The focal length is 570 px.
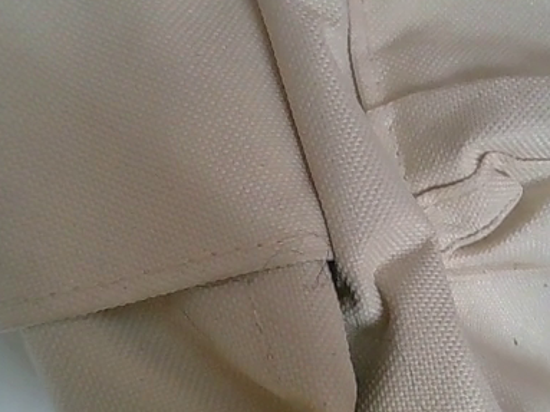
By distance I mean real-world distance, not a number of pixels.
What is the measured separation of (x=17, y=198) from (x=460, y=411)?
0.082m

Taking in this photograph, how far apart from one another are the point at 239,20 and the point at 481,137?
5.3 cm

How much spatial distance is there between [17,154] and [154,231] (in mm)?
26

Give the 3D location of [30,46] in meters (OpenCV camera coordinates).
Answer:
(-0.041, -0.027, 0.101)

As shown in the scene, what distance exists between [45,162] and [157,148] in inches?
0.74

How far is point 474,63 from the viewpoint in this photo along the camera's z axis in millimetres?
126

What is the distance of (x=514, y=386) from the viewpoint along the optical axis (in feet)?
0.424

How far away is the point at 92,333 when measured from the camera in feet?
0.318

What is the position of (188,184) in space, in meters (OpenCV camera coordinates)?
(-0.014, -0.003, 0.096)

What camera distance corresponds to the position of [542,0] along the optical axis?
133mm

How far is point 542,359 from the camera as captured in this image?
0.445 feet

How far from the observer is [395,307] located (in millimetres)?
94

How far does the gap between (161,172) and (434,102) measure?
0.058 metres

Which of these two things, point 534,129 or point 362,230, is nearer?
point 362,230

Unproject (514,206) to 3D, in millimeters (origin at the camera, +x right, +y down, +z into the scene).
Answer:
(54, 0, 125)

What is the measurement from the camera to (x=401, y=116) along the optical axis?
0.385 feet

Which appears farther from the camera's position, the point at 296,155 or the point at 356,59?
the point at 356,59

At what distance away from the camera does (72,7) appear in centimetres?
10.2

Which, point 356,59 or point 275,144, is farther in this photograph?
point 356,59

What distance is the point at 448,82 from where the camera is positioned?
0.123 metres

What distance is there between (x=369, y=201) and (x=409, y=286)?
1.6 centimetres
